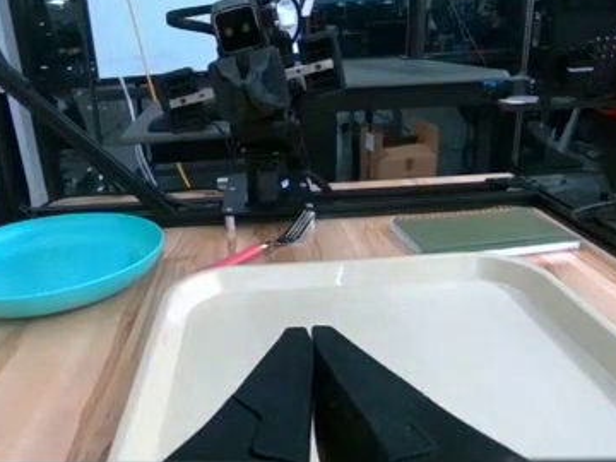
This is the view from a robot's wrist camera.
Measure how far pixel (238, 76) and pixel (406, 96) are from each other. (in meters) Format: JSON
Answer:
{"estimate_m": 0.65}
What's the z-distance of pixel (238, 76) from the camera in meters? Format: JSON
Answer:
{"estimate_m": 0.56}
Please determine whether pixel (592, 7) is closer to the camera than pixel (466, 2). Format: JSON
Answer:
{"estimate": true}
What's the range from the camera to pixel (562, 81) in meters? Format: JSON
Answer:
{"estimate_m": 2.39}
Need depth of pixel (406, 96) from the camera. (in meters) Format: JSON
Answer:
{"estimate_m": 1.14}
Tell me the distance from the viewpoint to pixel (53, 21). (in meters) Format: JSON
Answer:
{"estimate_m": 3.23}
